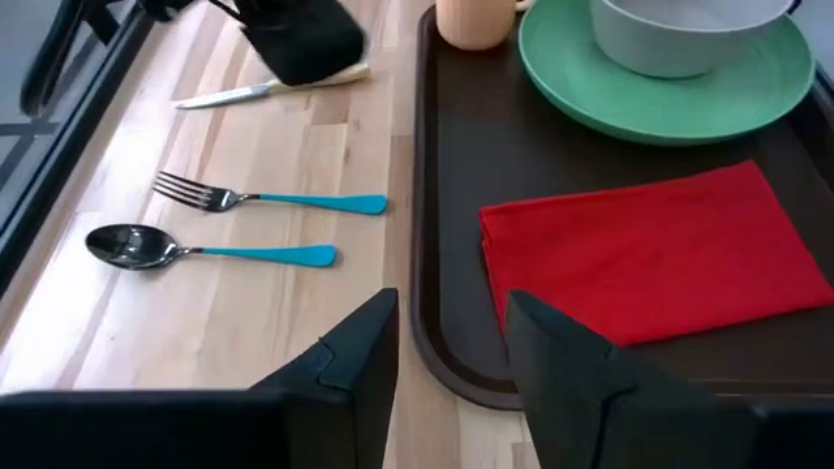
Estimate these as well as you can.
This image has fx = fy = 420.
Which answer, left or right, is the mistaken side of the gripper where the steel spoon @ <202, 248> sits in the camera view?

Right.

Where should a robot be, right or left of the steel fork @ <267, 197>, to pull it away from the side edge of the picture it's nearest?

Right.

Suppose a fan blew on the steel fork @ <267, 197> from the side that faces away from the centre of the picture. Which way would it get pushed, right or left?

Right.

